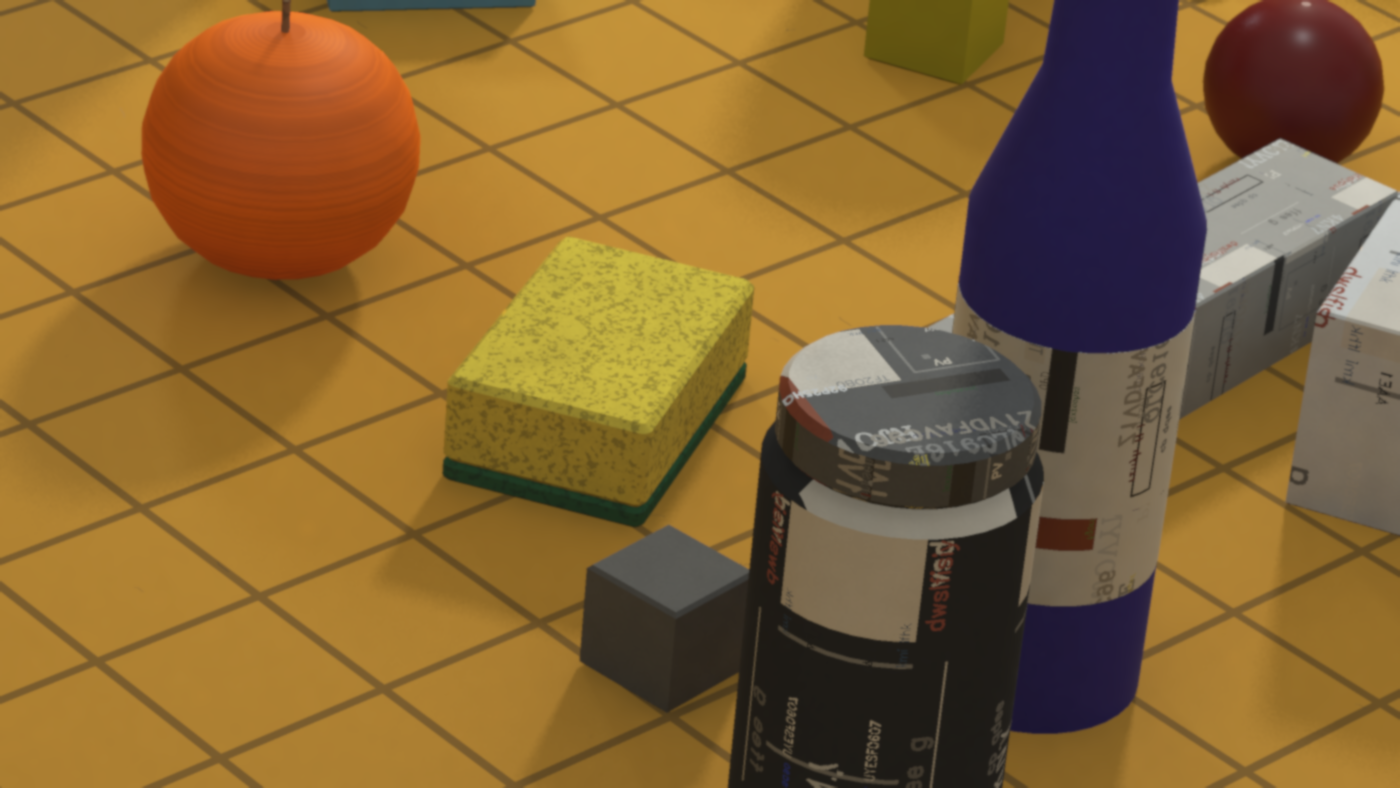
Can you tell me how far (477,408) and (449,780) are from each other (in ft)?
0.460

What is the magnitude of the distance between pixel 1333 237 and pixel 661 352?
21.6cm

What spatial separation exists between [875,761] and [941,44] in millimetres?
486

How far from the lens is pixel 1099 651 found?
4.076 ft

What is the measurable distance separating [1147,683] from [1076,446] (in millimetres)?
97

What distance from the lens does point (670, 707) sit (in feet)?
4.083

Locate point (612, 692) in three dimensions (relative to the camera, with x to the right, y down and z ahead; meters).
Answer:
(-0.023, 0.077, 1.252)

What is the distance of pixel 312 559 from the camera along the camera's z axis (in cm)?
129.5

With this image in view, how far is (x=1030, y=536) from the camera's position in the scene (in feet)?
3.630

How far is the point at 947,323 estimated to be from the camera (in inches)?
53.22

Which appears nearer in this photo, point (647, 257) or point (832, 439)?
point (832, 439)

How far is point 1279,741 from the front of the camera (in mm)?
1257

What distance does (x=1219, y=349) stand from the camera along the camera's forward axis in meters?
1.393

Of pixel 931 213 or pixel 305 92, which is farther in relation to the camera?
pixel 931 213

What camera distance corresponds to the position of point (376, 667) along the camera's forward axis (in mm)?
1254

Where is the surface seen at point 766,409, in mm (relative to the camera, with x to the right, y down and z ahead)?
(19, 4, 1380)

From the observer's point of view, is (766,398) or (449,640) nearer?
(449,640)
